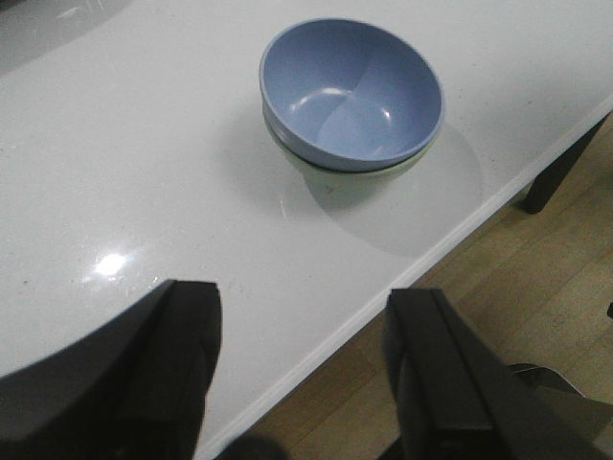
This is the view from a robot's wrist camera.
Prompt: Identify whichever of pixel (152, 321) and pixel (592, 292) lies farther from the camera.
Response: That would be pixel (592, 292).

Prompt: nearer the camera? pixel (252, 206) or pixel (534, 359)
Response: Looks like pixel (252, 206).

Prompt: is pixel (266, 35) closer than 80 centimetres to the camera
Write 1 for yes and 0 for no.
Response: 1

